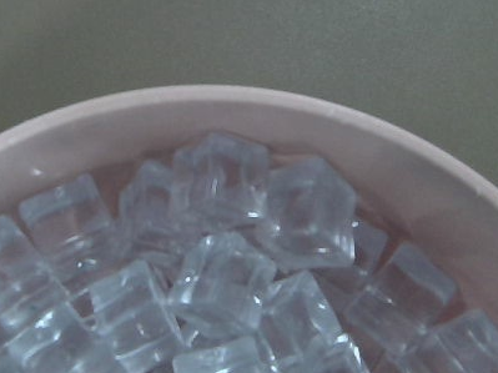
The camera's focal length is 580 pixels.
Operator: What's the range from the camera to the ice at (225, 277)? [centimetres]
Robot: I'd say 16.9 cm.
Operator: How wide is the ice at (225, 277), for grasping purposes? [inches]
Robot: About 1.0 in.
